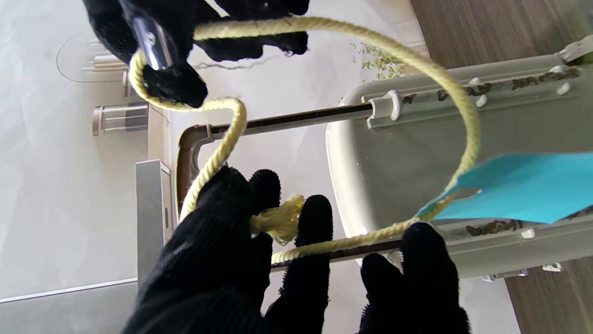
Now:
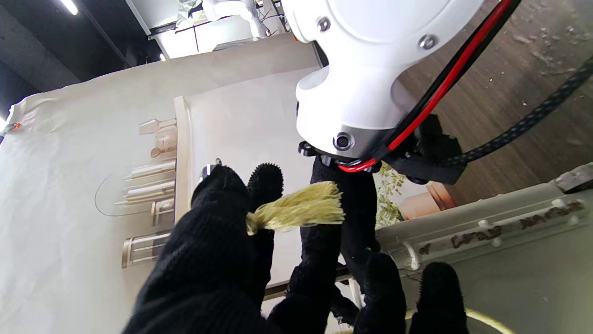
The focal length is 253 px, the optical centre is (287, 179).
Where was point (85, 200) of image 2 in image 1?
[45, 61]
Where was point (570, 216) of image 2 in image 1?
[562, 83]
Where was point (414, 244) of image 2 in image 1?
[399, 94]
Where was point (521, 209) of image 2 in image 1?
[517, 74]
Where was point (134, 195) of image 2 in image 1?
[102, 62]
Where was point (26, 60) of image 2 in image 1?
out of view
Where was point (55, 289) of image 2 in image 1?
[23, 151]
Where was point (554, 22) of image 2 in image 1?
out of view
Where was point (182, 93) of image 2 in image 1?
out of view
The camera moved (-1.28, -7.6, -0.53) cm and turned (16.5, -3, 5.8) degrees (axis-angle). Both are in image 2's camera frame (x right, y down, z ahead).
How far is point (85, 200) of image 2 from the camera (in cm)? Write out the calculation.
In image 1: (45, 61)
Lens distortion: small
With the camera's turn undone = (45, 61) rotated by (-16.5, 3, -5.8) degrees = (79, 165)
Parallax in y = 165 - 200 = -35 px
Pixels from centre = 165 - 179 = -14 px
Depth = (focal length · move down - pixels from centre · move ahead) / parallax = (253 · (-7.6) - (-14) · (-0.53)) / (-35) = (-1922.8 - 7.42) / (-35) = -1930.22 / (-35) = 55.1 cm
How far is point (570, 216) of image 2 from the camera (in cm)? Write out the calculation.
In image 1: (562, 83)
Lens distortion: too large to triangulate
Estimated depth ≈ 22.0 cm
